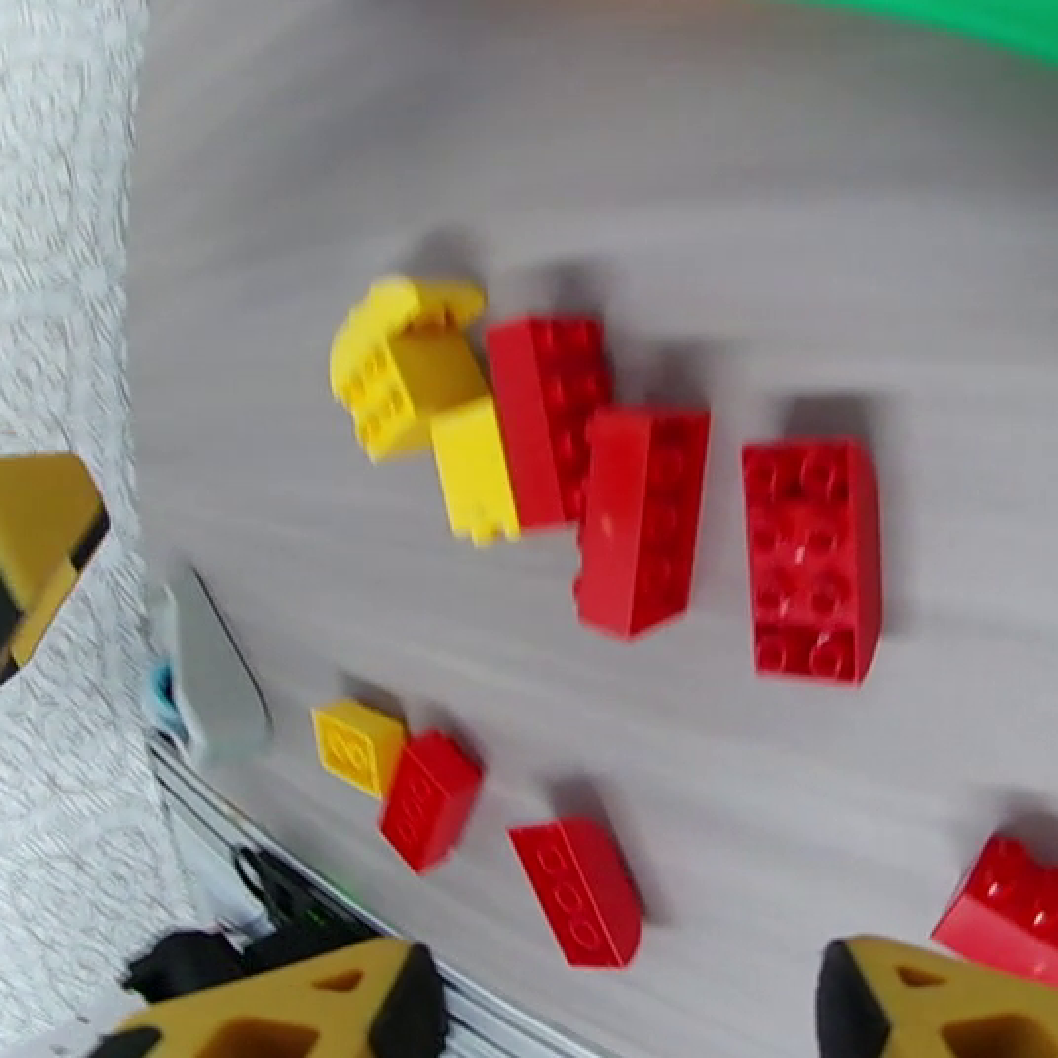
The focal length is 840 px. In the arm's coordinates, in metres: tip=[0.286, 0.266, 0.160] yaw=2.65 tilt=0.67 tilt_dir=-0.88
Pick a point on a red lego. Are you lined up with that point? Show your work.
Red lego: pixel (1023, 920)
Spot straight below the gripper: (984, 644)
Gap right in the image ≈ 0.030 m
Gap up in the image ≈ -0.064 m
Image right, in the arm's axes = (cos(yaw), sin(yaw)) = (cos(2.65), sin(2.65)) = (-0.882, 0.472)
Image up, in the arm's axes = (-sin(yaw), cos(yaw)) = (-0.472, -0.882)
Move = gap right * image right + gap up * image up = 0.030 * (-0.882, 0.472) + (-0.064) * (-0.472, -0.882) = (0.004, 0.071) m
New position = tip + move = (0.286, 0.266) + (0.004, 0.071) = (0.290, 0.337) m
Length of the move = sqrt(0.004^2 + 0.071^2) = 0.071 m
Lined up (within 0.02 m)? 0.071 >= 0.02, so no
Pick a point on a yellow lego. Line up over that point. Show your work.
Yellow lego: pixel (360, 741)
Spot straight below the gripper: (984, 644)
Gap right in the image ≈ -0.259 m
Gap up in the image ≈ -0.092 m
Image right, in the arm's axes = (cos(yaw), sin(yaw)) = (cos(2.65), sin(2.65)) = (-0.882, 0.472)
Image up, in the arm's axes = (-sin(yaw), cos(yaw)) = (-0.472, -0.882)
Move = gap right * image right + gap up * image up = -0.259 * (-0.882, 0.472) + (-0.092) * (-0.472, -0.882) = (0.272, -0.041) m
New position = tip + move = (0.286, 0.266) + (0.272, -0.041) = (0.558, 0.225) m
Length of the move = sqrt(0.272^2 + (-0.041)^2) = 0.275 m
Already lined up (within 0.02 m)? 0.275 >= 0.02, so no
